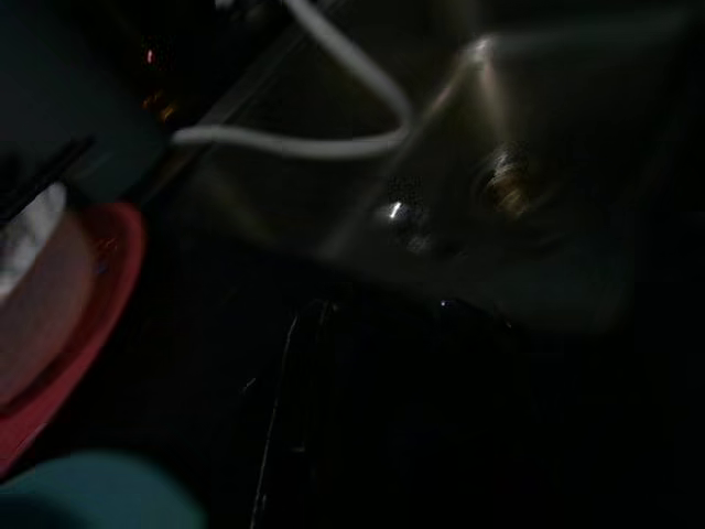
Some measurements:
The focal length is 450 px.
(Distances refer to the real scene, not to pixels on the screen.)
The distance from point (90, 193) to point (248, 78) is 201mm.
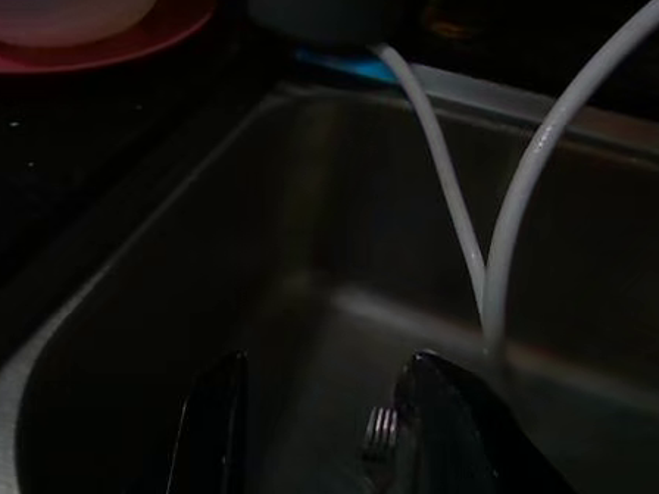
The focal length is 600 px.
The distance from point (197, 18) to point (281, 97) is 76mm.
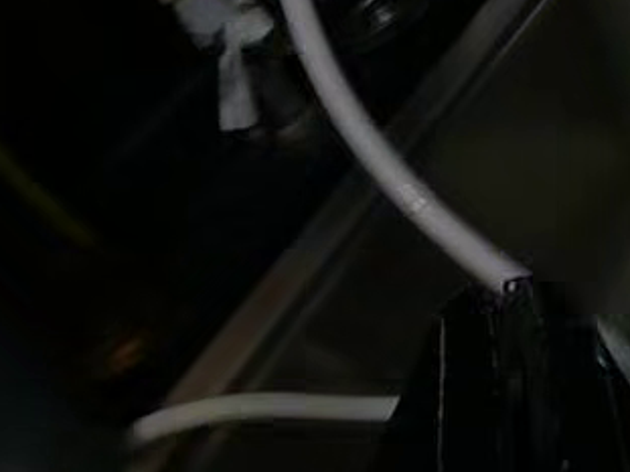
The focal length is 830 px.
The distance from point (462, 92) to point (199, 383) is 225mm.
